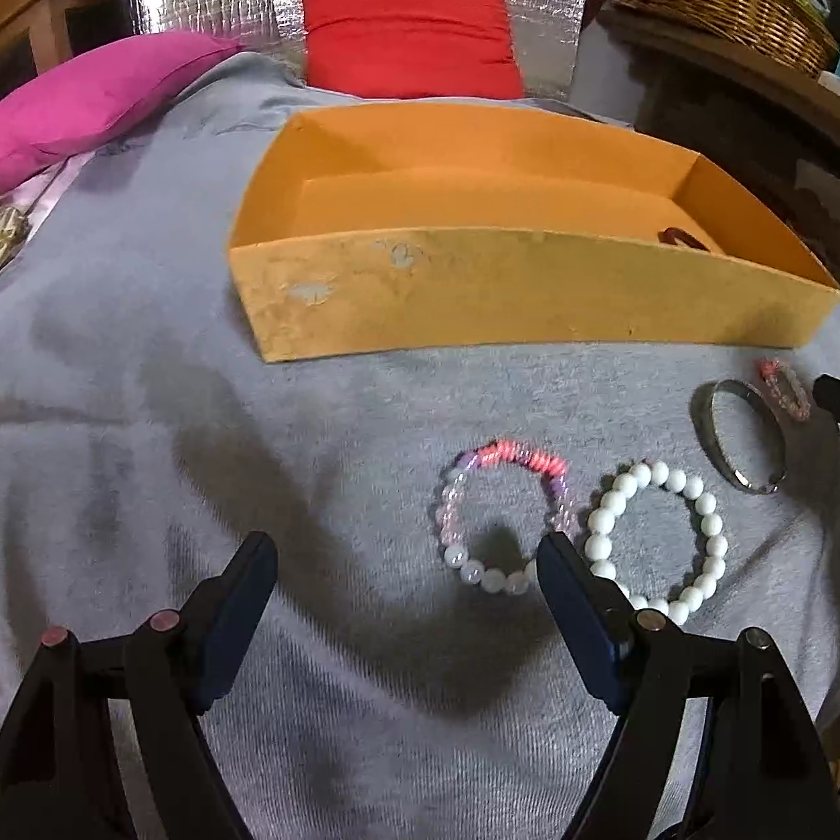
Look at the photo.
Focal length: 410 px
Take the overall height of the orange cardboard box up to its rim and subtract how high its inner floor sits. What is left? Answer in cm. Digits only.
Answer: 5.9
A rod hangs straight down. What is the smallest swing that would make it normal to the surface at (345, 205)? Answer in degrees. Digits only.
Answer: 1
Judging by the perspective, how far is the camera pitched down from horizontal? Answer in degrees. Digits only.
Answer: 58
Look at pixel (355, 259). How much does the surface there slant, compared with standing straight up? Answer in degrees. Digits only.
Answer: 2
